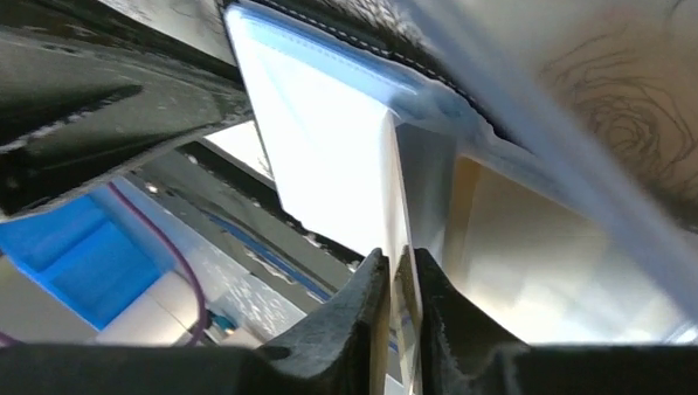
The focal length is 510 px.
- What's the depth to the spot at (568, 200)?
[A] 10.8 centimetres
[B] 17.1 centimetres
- A
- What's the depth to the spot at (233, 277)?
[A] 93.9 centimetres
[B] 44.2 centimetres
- B
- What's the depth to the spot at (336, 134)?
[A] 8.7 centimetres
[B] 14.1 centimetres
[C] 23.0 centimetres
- B
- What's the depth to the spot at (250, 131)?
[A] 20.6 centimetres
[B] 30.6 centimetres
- A
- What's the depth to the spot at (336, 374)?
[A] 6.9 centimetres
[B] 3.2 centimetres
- A
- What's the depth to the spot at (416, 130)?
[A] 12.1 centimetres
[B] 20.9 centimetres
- A
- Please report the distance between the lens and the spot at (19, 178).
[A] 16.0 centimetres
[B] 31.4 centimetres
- A
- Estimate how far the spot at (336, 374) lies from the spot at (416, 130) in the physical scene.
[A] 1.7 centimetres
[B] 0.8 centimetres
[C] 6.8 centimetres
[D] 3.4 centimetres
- C
